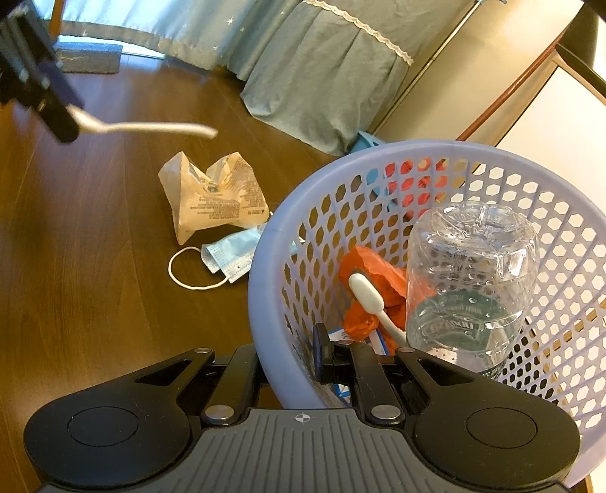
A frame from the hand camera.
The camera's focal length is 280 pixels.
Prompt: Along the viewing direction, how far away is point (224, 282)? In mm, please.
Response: 274

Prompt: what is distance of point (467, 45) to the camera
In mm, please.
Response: 612

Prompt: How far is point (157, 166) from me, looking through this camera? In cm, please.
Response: 33.8

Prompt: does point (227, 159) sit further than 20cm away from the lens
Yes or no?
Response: Yes.

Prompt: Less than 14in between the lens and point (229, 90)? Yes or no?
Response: No.

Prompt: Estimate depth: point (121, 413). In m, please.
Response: 0.050

